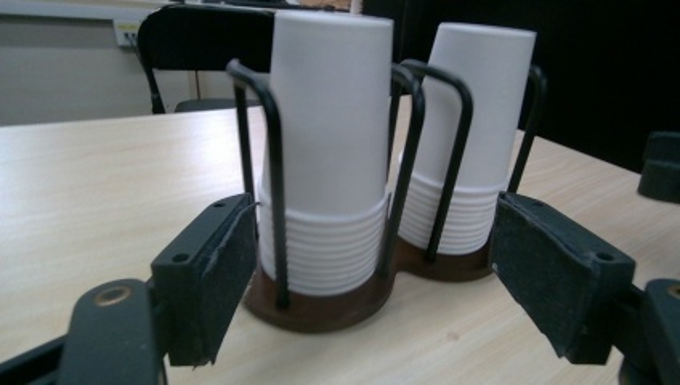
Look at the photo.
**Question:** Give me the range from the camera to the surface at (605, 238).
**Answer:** Depth: 29.7 centimetres.

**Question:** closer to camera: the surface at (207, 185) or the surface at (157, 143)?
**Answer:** The surface at (207, 185).

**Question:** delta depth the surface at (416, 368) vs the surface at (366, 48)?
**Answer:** Around 3.2 centimetres, I think.

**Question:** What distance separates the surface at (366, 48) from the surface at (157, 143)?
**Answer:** That's roughly 32.8 centimetres.

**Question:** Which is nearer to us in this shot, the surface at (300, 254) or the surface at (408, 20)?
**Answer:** The surface at (300, 254) is closer to the camera.

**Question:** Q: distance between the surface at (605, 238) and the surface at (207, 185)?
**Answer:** About 35.4 centimetres, straight-line.

